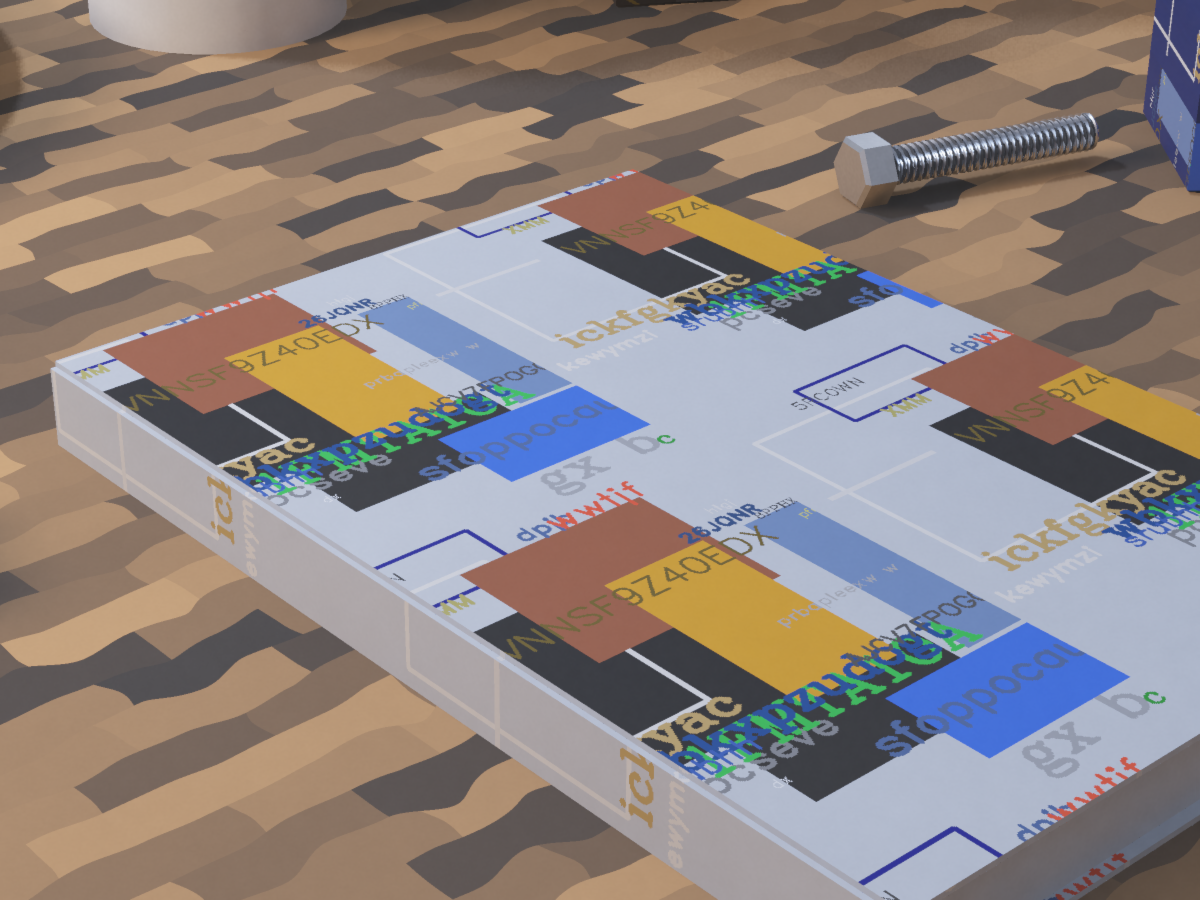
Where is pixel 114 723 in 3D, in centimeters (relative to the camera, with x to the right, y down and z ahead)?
(-6.5, 3.7, 34.1)

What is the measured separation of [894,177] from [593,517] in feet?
0.52

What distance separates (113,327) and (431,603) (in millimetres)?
131

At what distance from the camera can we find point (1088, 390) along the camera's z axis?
39.7cm

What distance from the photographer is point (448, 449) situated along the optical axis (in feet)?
1.24

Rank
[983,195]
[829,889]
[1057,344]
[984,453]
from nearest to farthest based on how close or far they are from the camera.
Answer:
[829,889]
[984,453]
[1057,344]
[983,195]

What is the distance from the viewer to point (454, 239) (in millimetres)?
446

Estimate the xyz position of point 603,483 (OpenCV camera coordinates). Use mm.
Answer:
(1, 5, 370)

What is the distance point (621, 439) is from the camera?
382 mm

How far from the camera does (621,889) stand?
31.1cm

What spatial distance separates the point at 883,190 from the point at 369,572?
182 mm

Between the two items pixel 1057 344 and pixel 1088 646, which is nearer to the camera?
pixel 1088 646

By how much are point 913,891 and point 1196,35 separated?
0.857 feet

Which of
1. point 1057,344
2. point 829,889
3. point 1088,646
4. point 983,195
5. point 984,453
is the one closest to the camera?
point 829,889

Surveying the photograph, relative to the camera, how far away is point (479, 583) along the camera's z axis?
345 millimetres

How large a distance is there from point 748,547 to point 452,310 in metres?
0.09

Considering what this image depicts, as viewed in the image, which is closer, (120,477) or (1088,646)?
(1088,646)

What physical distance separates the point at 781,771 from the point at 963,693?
30mm

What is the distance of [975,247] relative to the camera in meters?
0.48

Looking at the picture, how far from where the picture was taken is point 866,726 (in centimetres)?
31.6

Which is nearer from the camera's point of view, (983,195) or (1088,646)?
(1088,646)

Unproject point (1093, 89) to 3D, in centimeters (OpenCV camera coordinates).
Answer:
(10.8, -7.9, 55.7)

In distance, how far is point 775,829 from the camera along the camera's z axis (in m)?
0.30
